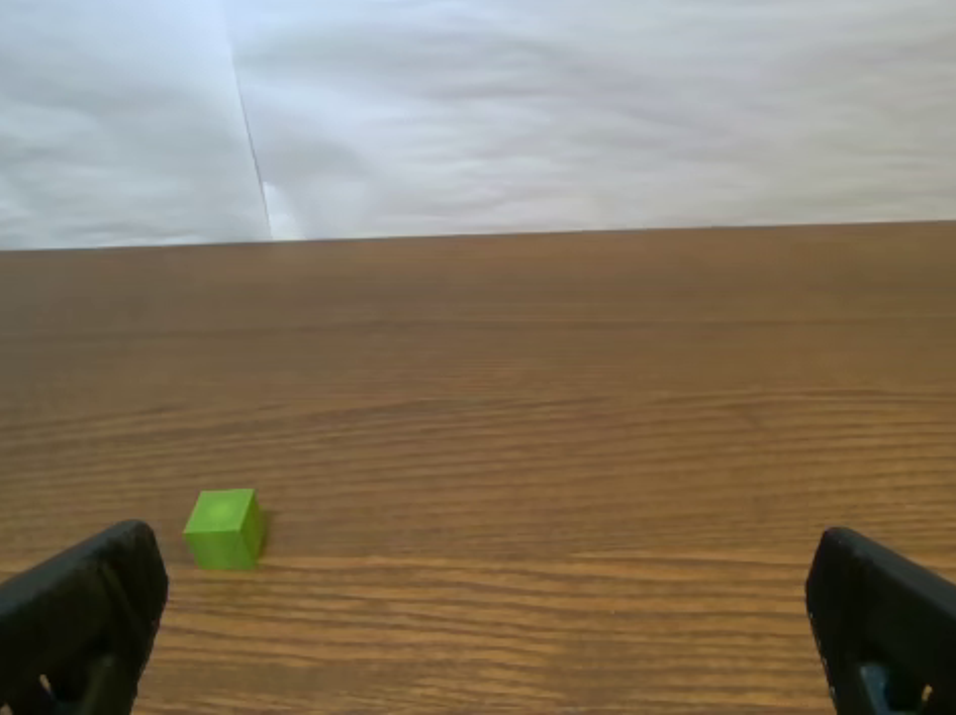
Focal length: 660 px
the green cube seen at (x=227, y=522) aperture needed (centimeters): 4
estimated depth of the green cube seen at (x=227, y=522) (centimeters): 31
